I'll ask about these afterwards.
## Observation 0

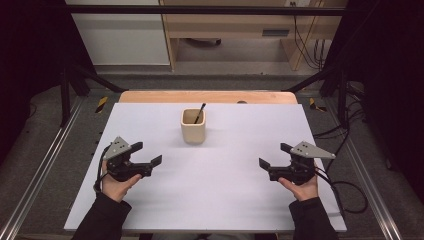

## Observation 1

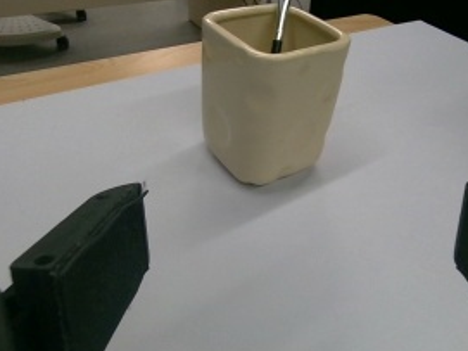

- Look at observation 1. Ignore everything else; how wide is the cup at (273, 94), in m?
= 0.096
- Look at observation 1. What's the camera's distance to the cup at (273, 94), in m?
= 0.227
